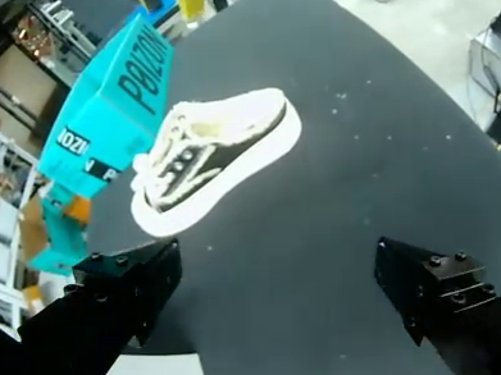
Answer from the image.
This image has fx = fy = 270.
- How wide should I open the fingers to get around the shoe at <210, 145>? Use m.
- 0.120 meters
